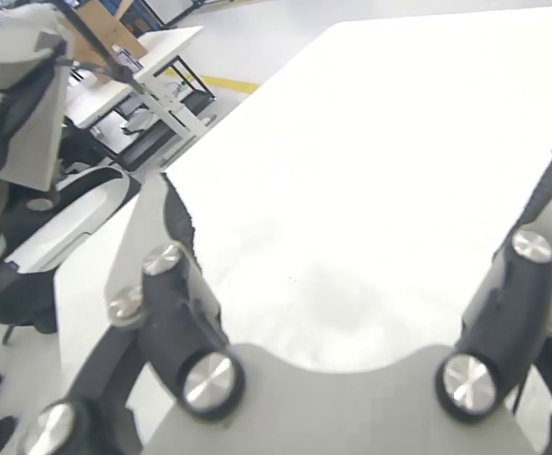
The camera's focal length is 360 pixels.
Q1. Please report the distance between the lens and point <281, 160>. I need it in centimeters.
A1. 39 centimeters

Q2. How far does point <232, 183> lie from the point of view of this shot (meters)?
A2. 0.43 meters

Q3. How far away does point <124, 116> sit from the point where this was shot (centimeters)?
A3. 281 centimeters

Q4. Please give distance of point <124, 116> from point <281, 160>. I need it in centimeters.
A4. 280 centimeters

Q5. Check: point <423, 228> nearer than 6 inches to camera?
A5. no

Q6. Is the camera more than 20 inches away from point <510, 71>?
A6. no

